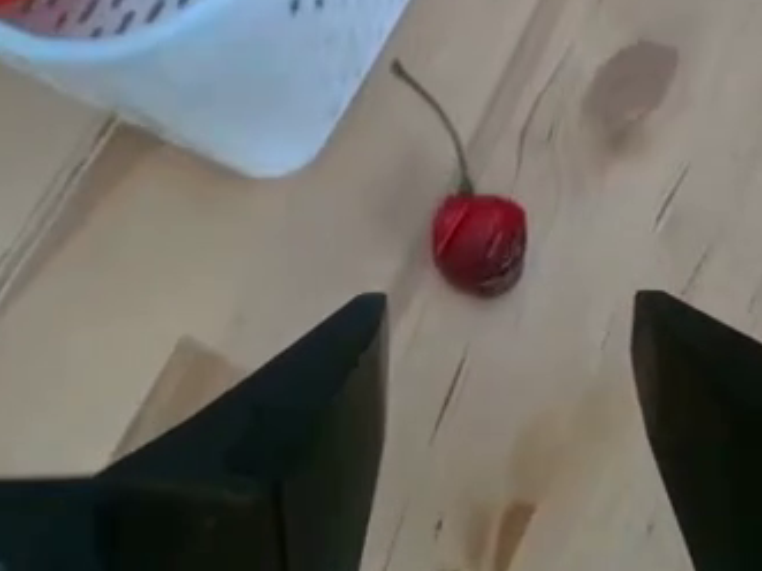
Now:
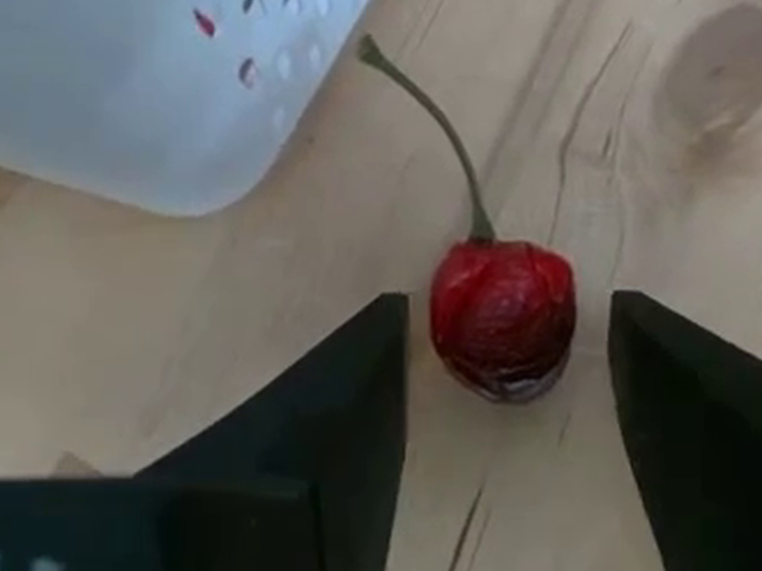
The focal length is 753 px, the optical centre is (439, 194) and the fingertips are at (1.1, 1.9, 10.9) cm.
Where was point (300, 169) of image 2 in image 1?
[343, 146]
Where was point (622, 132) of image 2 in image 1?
[561, 125]
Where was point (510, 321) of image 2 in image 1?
[484, 246]
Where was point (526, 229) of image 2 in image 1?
[495, 188]
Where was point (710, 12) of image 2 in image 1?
[622, 45]
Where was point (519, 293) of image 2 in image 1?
[490, 228]
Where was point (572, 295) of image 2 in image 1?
[525, 232]
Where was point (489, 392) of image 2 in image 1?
[469, 291]
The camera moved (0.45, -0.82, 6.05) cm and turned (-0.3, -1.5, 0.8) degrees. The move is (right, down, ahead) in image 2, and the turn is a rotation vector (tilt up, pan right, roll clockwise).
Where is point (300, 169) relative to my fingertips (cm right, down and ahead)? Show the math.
In image 1: (343, 146)
Lens distortion: small
Without the rotation = (343, 146) rotated by (0.3, 1.5, -0.8) degrees = (362, 143)
Shift in x = 362 - 300 = 62 px
Pixels from centre = 362 - 439 = -77 px
Depth = (focal length * move right - pixels from centre * move ahead) / shift = (753 * 0.45 - (-77) * 6.05) / 62 = (338.85 - (-465.85)) / 62 = 804.7 / 62 = 13.0 cm
Right of the camera = (x - centre x) * depth / focal length = (300 - 439) * 13.0 / 753 = -2.4 cm
Down from the camera = (y - centre y) * depth / focal length = (169 - 194) * 13.0 / 753 = -0.4 cm
From the fingertips = (right, down, depth) - fingertips = (-2.4, -0.4, 13.0) - (1.1, 1.9, 10.9) = (-3.5, -2.3, 2.1) cm
If I closed now, would that point be between the fingertips? no
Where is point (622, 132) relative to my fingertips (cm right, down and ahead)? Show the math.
In image 1: (561, 125)
Lens distortion: small
Without the rotation = (561, 125) rotated by (0.3, 1.5, -0.8) degrees = (580, 119)
Shift in x = 580 - 622 = -42 px
Pixels from centre = 580 - 439 = 141 px
Depth = (focal length * move right - pixels from centre * move ahead) / shift = (753 * 0.45 - 141 * 6.05) / (-42) = (338.85 - 853.05) / (-42) = -514.2 / (-42) = 12.2 cm
Right of the camera = (x - centre x) * depth / focal length = (622 - 439) * 12.2 / 753 = 3.0 cm
Down from the camera = (y - centre y) * depth / focal length = (132 - 194) * 12.2 / 753 = -1.0 cm
From the fingertips = (right, down, depth) - fingertips = (3.0, -1.0, 12.2) - (1.1, 1.9, 10.9) = (1.9, -2.9, 1.3) cm
If I closed now, would that point be between the fingertips? no
